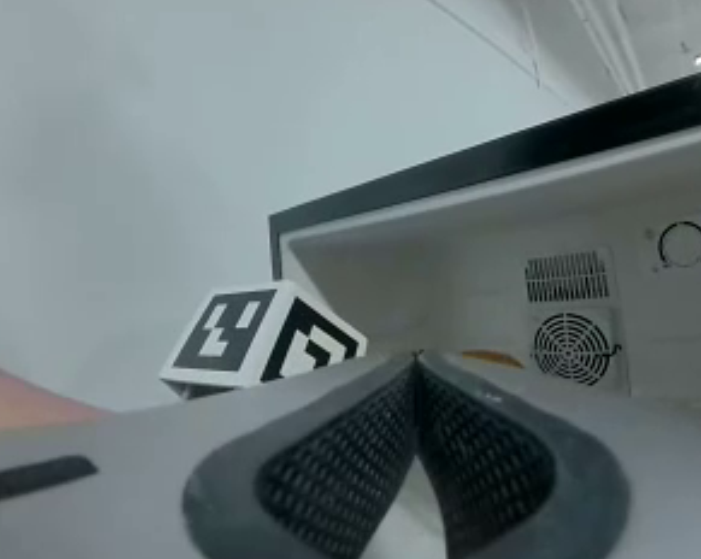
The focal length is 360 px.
Find the distance between pixel <434, 145> and the camera.
About 39.2 inches
How far does the camera sit from pixel <548, 348>?
About 13.4 inches
Is pixel <442, 326> more in the foreground than pixel <268, 153>?
Yes
What is the depth value of pixel <646, 169>?
About 4.6 inches
Do you think pixel <613, 177> or pixel <225, 352> is closer to the camera?
Pixel <613, 177>
